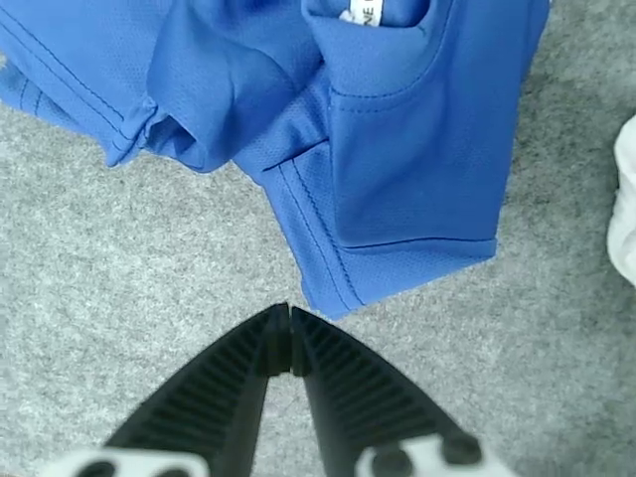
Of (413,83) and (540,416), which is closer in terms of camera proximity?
(413,83)

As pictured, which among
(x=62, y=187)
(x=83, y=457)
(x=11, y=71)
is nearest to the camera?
(x=83, y=457)

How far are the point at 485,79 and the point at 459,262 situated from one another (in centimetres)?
6.9

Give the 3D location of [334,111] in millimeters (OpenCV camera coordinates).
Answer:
(6, -40, 139)

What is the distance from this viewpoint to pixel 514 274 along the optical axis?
212 mm

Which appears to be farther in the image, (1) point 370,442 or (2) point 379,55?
(2) point 379,55

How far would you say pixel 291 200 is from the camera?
0.188 metres

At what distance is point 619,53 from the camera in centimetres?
18.6

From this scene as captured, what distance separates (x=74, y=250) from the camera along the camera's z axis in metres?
0.227

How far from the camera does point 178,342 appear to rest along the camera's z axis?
234 mm

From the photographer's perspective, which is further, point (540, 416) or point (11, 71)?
point (540, 416)

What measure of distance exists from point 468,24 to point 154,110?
11.8 cm

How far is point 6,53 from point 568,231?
0.848 feet

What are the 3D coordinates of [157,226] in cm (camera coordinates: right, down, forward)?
(-7.8, -0.7, 22.0)

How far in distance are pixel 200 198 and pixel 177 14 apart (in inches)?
3.58

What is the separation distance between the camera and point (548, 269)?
21.1 centimetres

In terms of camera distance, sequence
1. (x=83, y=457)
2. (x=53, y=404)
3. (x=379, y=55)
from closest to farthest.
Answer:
(x=83, y=457) → (x=379, y=55) → (x=53, y=404)

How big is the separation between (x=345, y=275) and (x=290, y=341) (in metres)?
0.074

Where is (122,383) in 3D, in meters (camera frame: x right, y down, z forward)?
(-0.104, 0.077, 0.243)

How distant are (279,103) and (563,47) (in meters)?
0.123

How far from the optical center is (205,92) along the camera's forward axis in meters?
0.139

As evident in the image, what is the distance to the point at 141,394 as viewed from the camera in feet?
0.803

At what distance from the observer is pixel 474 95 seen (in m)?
0.166
